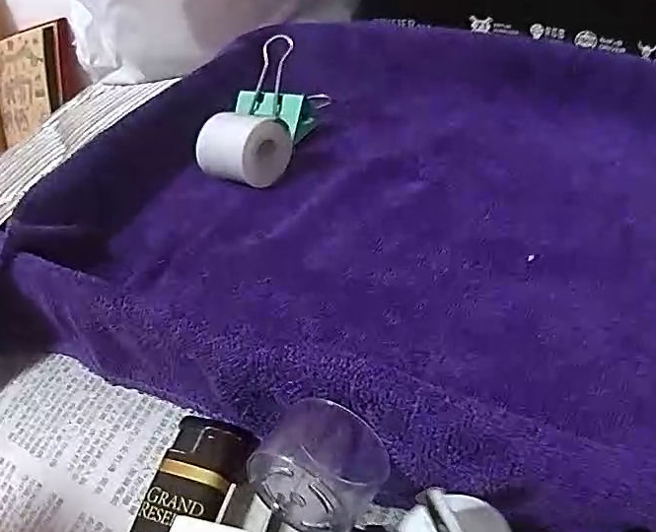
Along the viewing direction, how far away is the surface at (228, 437) (millimetres)? Digits only.
Answer:
156
Now determine: the surface at (201, 62) or the surface at (36, 385), which is farther from the camera?
Answer:
surface at (201, 62)
So how far away from us is the surface at (471, 417) in this picture (millimetres)? Digits only.
Answer:
110
What's the distance from my viewpoint to the surface at (60, 372) (millimetres)? Digits only.
Answer:
205
For the surface at (13, 500) and the surface at (428, 400), whose distance to the camera is larger?
Answer:
surface at (13, 500)
How far are the surface at (60, 372) and the surface at (36, 385) from each other (millimetres)? Digits only.
Answer:
12
How far is the surface at (13, 500) located from the surface at (201, 62) (millimetres)? Digits only.
Answer:
305
